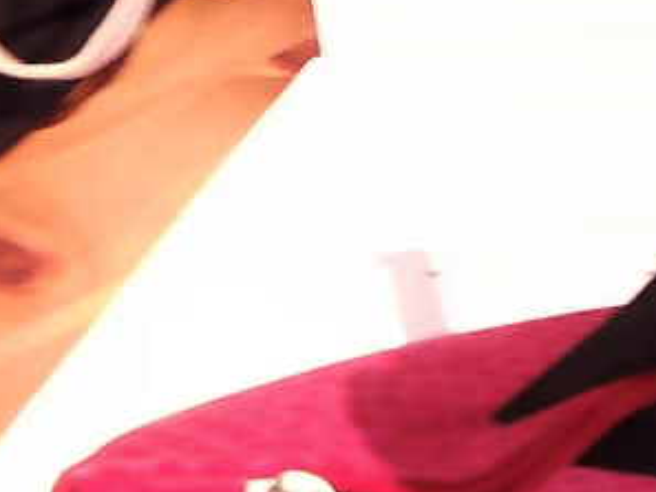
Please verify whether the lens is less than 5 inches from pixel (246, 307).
no
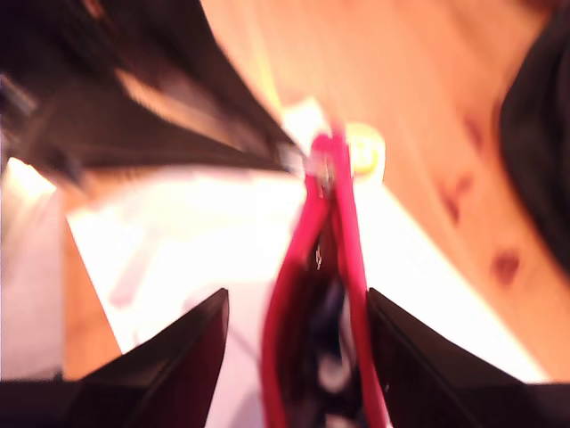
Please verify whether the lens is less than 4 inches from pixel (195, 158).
no
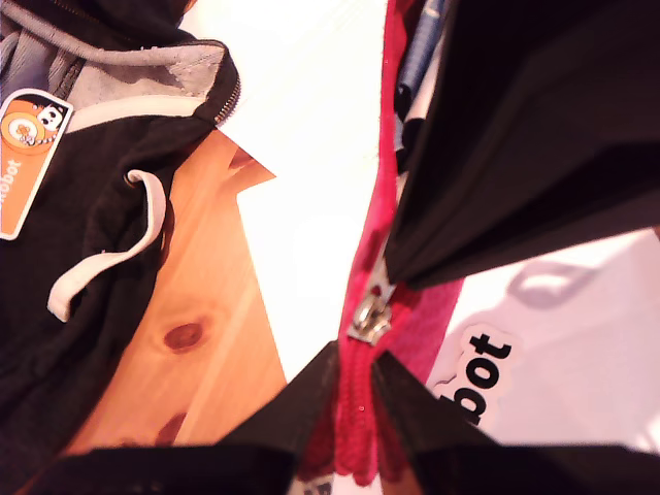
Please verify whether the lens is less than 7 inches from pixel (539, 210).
yes
